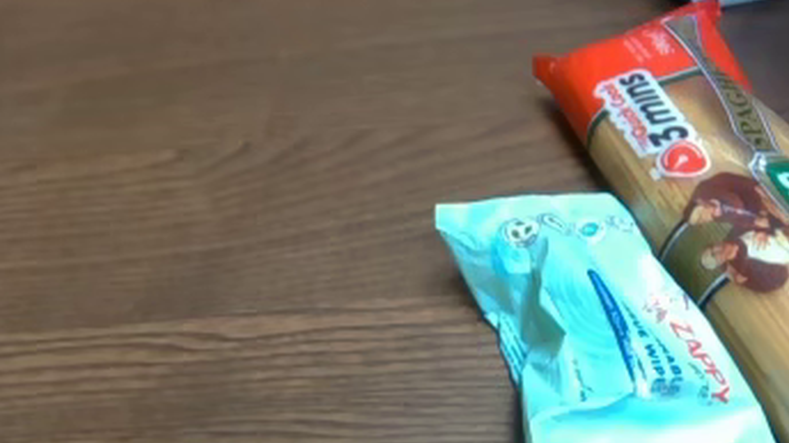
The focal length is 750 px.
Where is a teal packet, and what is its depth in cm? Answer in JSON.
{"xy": [643, 414], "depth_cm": 23.4}
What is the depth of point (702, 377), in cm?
23.4
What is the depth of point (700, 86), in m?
0.324
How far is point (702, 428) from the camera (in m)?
0.232
